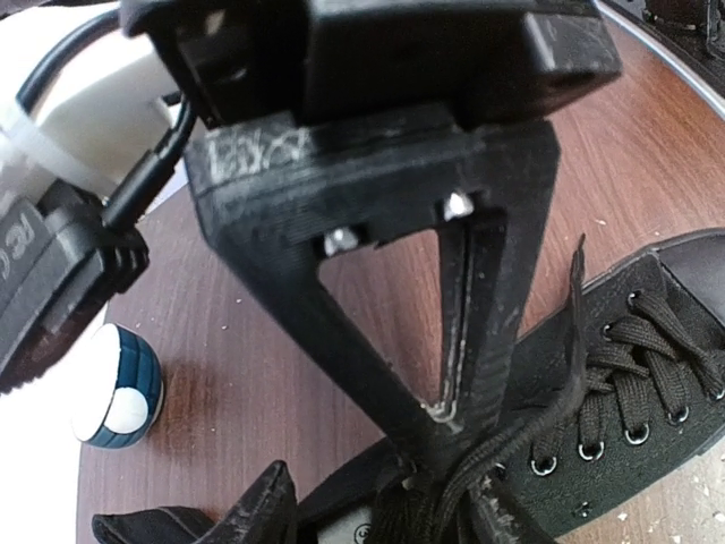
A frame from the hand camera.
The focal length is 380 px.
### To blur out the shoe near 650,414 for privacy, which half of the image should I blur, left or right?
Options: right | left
right

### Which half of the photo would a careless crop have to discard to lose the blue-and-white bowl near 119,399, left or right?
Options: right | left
left

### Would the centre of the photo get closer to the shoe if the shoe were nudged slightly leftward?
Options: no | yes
yes

